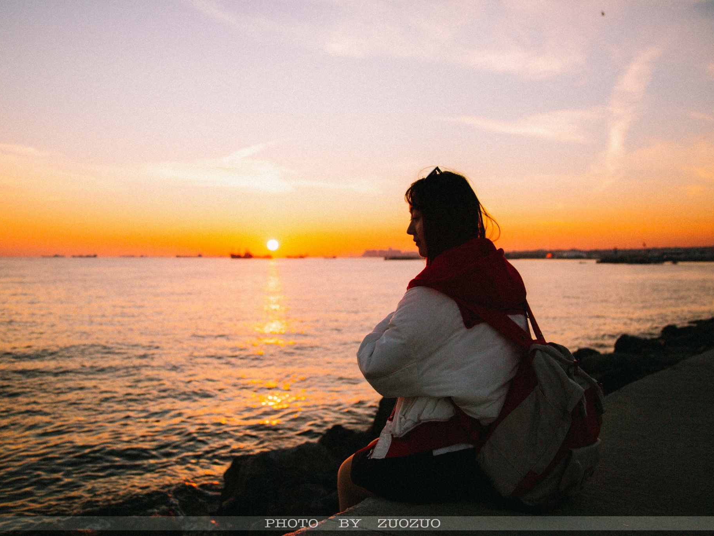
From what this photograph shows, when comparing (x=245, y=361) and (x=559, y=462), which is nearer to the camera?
(x=559, y=462)

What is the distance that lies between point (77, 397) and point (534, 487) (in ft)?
43.4

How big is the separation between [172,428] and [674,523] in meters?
9.61

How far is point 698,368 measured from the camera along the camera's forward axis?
7.06 metres

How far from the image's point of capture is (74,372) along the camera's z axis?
14.8 meters

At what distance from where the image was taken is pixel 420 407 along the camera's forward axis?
2.17 meters

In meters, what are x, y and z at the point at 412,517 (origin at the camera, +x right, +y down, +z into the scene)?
(0.32, 1.42, 2.49)

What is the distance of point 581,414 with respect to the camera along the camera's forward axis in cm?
214

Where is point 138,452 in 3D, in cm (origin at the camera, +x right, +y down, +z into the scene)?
(-429, 362, 841)

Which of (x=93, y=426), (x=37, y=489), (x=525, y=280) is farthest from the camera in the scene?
(x=525, y=280)

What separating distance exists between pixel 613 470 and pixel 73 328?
2687 centimetres

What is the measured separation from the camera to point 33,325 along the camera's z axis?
940 inches

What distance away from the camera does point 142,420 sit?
33.7 feet

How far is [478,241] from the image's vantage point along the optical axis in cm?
225

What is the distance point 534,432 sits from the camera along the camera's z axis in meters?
2.17

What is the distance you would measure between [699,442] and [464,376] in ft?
11.6

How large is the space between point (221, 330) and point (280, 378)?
11384mm

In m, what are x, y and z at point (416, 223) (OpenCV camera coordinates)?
(0.32, -0.24, 2.42)

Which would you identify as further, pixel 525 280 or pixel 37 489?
pixel 525 280

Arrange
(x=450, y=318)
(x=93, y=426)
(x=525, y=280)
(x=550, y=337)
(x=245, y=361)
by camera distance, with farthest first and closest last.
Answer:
(x=525, y=280) → (x=550, y=337) → (x=245, y=361) → (x=93, y=426) → (x=450, y=318)

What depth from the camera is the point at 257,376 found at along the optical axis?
14.9 metres

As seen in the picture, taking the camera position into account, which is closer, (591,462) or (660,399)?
(591,462)

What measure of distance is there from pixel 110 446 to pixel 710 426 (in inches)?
384
